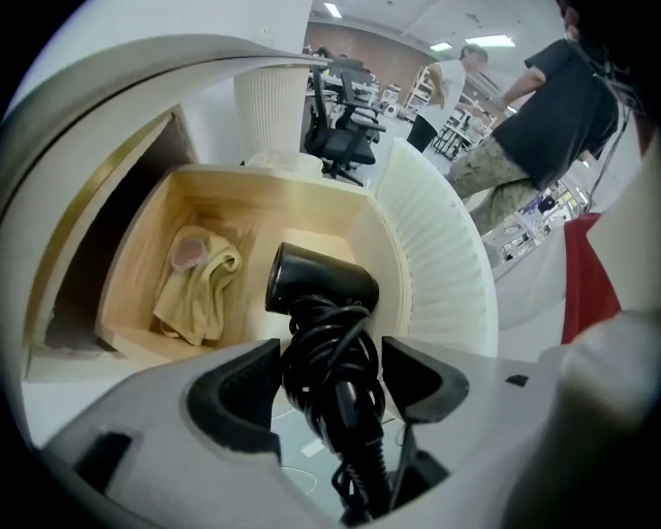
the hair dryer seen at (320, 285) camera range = 14.3 cm
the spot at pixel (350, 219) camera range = 24.4 cm
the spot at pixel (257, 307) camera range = 21.1 cm
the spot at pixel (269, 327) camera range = 20.4 cm
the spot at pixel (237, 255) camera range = 20.9 cm
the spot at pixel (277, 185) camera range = 18.6 cm
